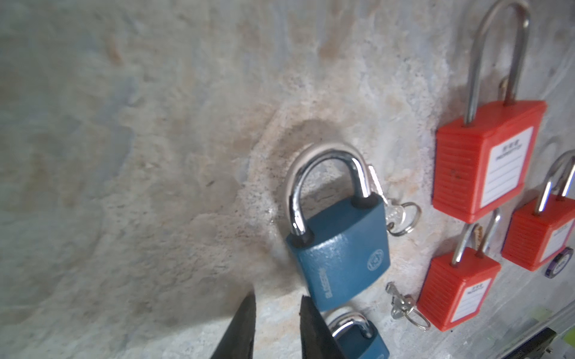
Would tapping the red padlock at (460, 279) from the left move it closer to the middle of the image?
a: yes b: no
b

If an object at the centre and the red padlock were listed from right to left, would the red padlock be listed before or after the centre object?
a: after b: before
b

Does the right side of the frame lie nearer to the shackle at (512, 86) than the left side does?
a: yes b: no
a

If the robot grabbed at the view's centre and missed the shackle, which way should the next attempt move, right or left?
a: left b: right
b

